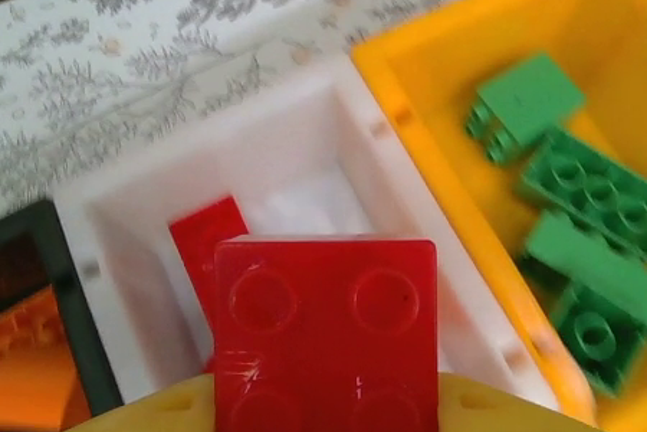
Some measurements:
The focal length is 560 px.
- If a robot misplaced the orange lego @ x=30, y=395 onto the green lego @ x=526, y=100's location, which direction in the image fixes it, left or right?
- left
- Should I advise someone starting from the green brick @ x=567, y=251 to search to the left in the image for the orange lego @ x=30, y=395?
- yes
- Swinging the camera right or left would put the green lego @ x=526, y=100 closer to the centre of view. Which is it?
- right
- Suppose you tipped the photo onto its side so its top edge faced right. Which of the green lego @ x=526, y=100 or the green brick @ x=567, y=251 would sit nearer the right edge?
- the green lego
